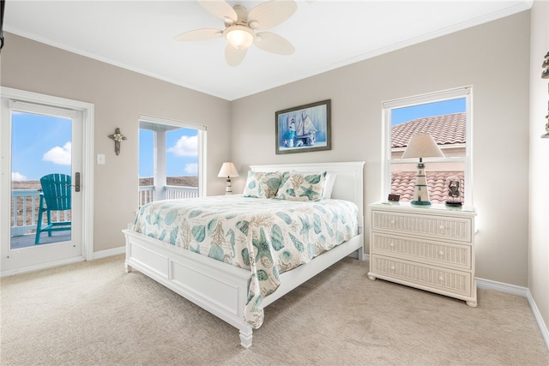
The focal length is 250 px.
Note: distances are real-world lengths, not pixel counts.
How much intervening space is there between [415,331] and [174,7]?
3.23 m

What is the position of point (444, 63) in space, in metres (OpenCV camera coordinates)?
(1.76, -1.24, 2.56)

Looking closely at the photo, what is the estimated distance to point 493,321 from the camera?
5.82 ft

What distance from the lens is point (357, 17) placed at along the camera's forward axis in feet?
7.79

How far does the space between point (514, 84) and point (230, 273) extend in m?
2.91

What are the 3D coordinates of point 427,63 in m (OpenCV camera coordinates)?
(1.65, -1.29, 2.67)

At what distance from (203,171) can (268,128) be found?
4.65ft

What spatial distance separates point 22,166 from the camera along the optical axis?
2.73 m

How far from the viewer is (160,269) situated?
2221 mm

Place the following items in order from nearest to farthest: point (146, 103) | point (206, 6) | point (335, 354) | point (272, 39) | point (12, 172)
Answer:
point (335, 354)
point (206, 6)
point (272, 39)
point (12, 172)
point (146, 103)

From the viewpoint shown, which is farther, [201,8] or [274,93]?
[274,93]

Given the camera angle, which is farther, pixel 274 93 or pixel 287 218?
pixel 274 93

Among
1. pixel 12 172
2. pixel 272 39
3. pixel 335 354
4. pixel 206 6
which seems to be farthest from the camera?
pixel 12 172

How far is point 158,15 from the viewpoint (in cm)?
234

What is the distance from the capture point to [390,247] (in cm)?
243

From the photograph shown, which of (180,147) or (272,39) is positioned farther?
(180,147)

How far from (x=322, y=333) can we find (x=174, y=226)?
1421 mm

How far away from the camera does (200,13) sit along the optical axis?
2.32m

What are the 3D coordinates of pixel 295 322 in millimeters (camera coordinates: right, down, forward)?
(151, 1008, 1783)

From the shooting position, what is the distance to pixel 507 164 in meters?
2.24

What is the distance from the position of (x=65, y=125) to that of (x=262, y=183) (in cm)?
249

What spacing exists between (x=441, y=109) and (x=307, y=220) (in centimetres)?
198

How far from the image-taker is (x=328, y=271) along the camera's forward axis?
2764 millimetres
